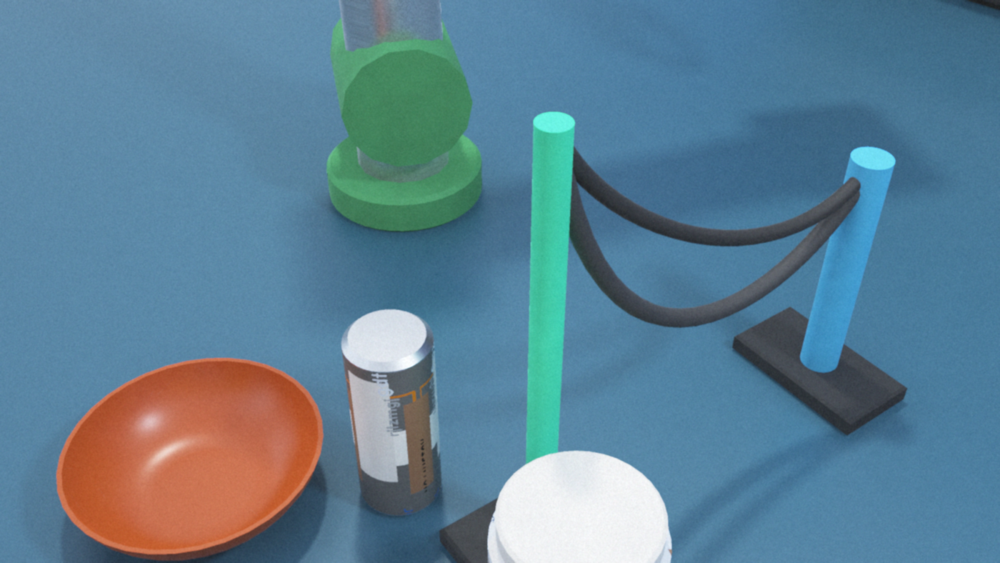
foreground pick, the bowl at [190, 459] vs the can at [393, 410] ... can
camera depth of the point at [863, 67] (millimetres) ... 1131
nearer the camera, the point at [648, 529] or the point at [859, 301] ... point at [648, 529]
the point at [720, 131] distance from lens (millimetres) ... 1022
depth reading for the point at [471, 133] (millimetres) ... 1020
viewer distance to the point at [416, 476] (millimetres) ... 624
depth reading for the point at [876, 551] (millimetres) ... 627
